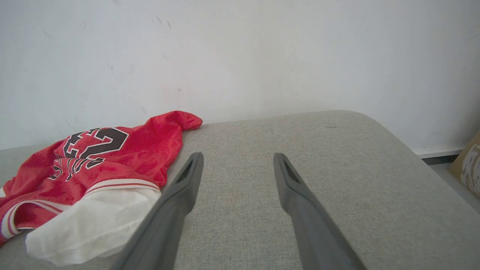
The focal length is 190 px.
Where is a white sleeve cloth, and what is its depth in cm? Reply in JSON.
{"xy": [90, 230], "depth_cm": 16.2}
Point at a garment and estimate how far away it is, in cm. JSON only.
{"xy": [90, 162], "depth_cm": 25.9}
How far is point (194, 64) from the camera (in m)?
0.454
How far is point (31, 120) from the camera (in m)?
0.558
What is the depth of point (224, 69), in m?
0.461
